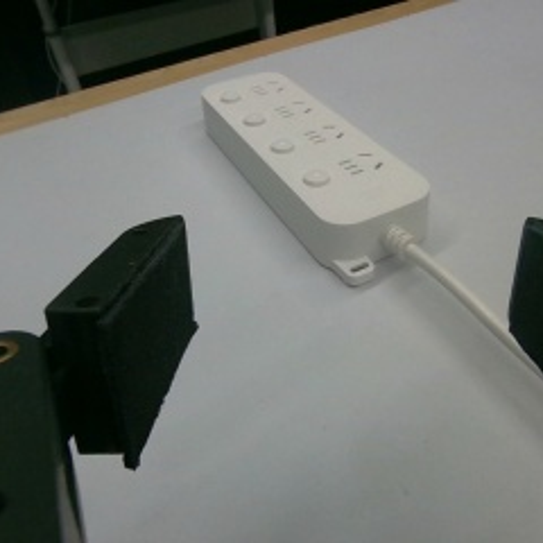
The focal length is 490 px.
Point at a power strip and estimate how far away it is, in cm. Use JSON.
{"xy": [342, 191], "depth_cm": 26.3}
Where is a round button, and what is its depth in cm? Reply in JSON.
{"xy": [315, 177], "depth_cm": 27.0}
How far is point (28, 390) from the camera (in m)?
0.064
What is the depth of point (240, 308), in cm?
24.5
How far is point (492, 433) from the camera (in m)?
0.191
